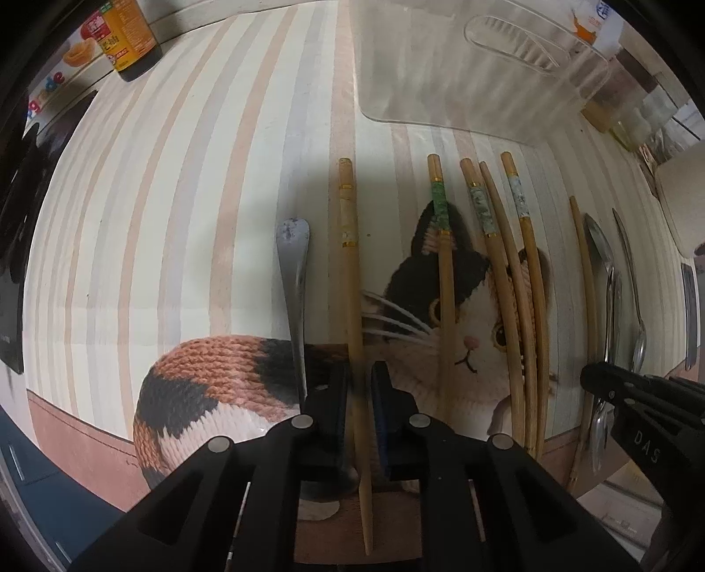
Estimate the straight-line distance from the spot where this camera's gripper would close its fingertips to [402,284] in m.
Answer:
0.048

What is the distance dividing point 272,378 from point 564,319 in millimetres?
177

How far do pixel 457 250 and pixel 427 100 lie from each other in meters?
0.093

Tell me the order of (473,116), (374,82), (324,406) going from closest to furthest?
1. (324,406)
2. (374,82)
3. (473,116)

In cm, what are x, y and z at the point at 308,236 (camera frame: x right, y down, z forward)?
(-2.3, -3.1, 13.4)

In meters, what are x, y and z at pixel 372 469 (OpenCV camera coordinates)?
(0.010, 0.089, 0.119)

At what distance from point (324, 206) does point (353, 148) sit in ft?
0.143

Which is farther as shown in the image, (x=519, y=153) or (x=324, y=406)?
(x=519, y=153)

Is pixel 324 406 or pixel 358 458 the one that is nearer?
pixel 324 406

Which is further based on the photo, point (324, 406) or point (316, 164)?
point (316, 164)

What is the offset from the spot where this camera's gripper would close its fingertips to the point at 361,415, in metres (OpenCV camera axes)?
(0.004, 0.022, -0.010)

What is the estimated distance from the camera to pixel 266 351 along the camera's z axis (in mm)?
126

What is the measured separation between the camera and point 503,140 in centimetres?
14.9

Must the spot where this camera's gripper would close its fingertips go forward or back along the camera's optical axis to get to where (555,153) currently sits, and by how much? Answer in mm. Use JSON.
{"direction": "forward", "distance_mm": 20}

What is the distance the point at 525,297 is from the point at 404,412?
102mm

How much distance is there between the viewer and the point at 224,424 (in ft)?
0.391

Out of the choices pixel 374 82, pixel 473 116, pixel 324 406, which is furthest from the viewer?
pixel 473 116

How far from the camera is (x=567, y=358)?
13.0 cm

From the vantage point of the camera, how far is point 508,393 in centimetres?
12.6

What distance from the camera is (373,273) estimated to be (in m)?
0.133

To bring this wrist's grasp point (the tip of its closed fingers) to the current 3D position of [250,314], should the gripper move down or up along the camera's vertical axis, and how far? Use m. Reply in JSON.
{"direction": "up", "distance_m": 0.027}

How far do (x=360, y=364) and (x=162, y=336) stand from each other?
11.2cm

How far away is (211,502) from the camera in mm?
42

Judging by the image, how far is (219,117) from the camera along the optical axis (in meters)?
0.144

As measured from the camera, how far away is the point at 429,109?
0.131m

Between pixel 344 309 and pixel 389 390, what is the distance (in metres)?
0.049

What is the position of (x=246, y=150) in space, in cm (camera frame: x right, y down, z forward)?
(-6.7, -9.2, 14.0)
